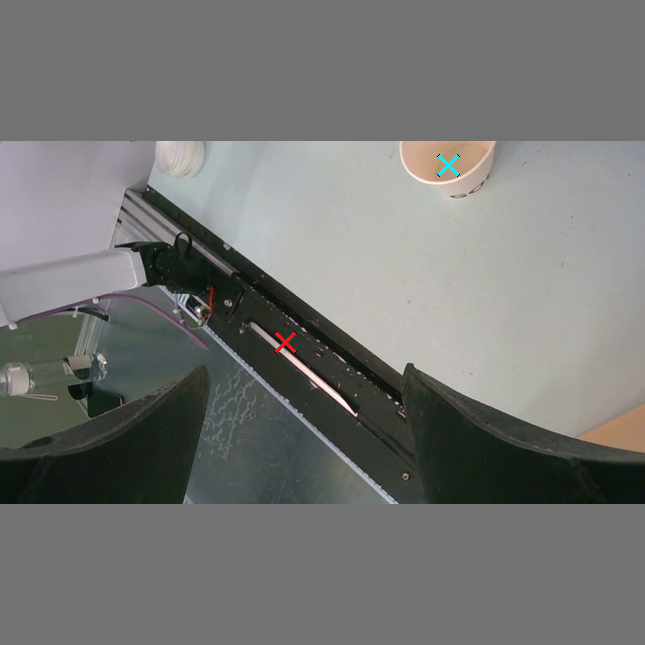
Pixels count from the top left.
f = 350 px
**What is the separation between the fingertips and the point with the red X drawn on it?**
Distance is 41.7cm.

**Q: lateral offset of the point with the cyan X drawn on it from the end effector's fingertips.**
Looks like 17.2cm to the right.

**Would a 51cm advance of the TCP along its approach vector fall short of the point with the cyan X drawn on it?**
No.

